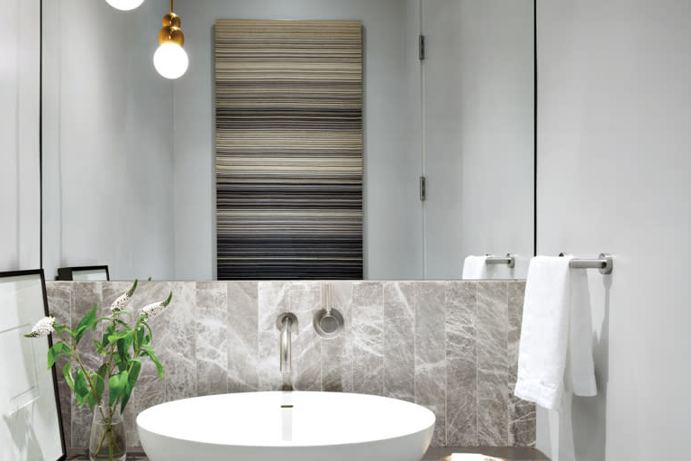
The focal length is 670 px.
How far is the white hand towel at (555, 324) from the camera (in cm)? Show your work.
Opposite edges: (555, 256), (555, 410)
Physical size ≈ 29.3 cm
Apparent size = 410 − 256 = 154 px
Distance from the camera = focal length × physical size ÷ apparent size = 670 × 29.3 ÷ 154 = 127.5 cm
